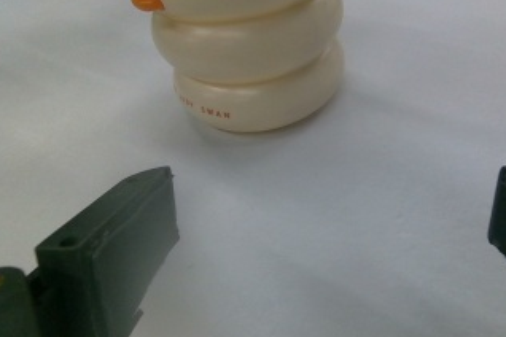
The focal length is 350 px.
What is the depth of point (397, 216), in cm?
14.8
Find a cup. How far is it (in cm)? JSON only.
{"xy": [252, 54], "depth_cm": 15.4}
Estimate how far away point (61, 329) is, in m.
0.060
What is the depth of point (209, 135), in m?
0.199
